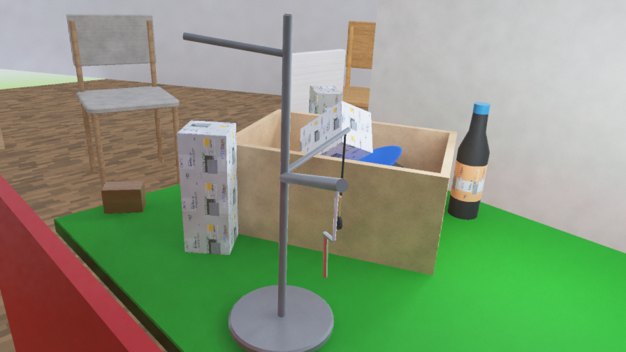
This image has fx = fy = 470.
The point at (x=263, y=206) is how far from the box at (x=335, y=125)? ~0.19 m
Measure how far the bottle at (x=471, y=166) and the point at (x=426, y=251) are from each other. ~0.24 m
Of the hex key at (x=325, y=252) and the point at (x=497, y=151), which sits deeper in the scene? The point at (x=497, y=151)
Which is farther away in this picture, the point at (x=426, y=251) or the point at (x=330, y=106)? The point at (x=330, y=106)
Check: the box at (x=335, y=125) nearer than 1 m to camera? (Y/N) Y
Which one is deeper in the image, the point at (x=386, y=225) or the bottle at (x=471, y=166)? The bottle at (x=471, y=166)
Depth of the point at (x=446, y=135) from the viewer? ~0.91 m
